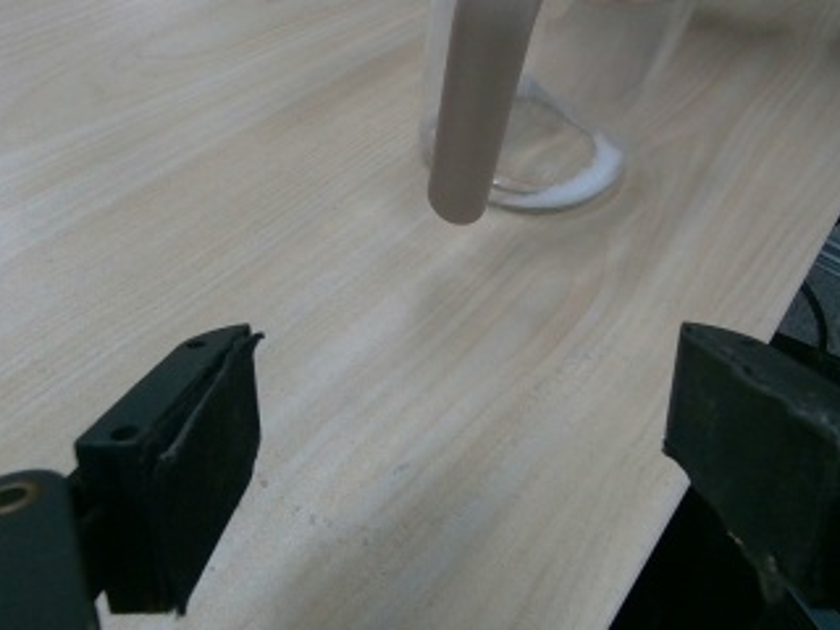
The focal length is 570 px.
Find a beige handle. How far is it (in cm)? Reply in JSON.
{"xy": [455, 171], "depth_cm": 15.0}
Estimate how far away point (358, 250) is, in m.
0.183
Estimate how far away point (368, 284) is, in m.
0.176
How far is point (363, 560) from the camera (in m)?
0.129
